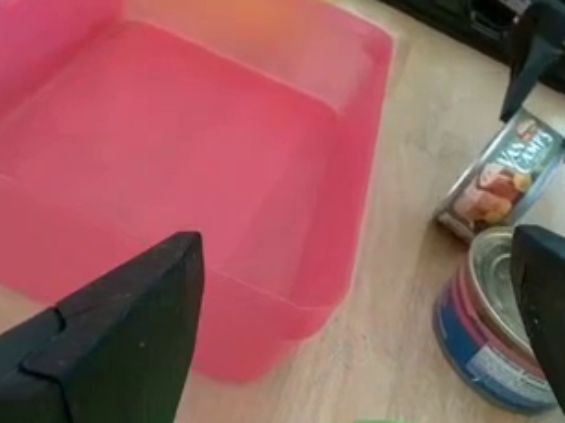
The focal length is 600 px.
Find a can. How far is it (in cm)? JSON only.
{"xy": [481, 331], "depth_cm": 27.1}
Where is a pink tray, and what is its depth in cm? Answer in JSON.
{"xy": [144, 103], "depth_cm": 35.9}
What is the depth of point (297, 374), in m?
0.26
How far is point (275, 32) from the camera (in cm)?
41.2
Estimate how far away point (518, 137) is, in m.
0.34
